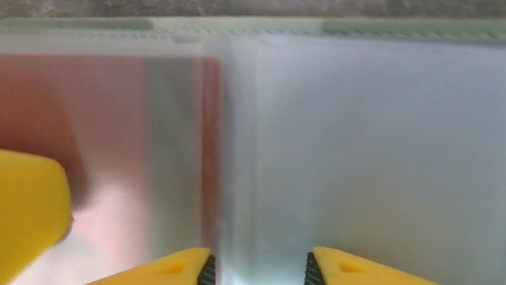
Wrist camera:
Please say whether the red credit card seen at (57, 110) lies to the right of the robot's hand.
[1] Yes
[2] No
2
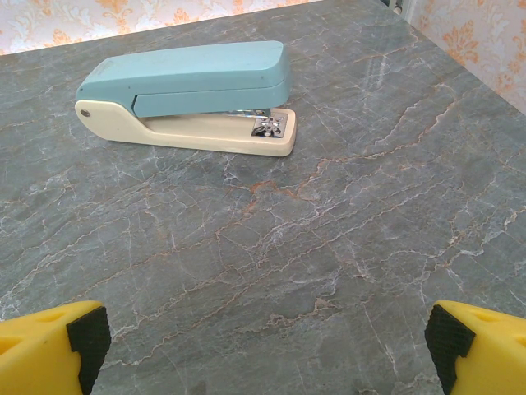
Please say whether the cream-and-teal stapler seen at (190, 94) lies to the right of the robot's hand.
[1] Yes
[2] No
2
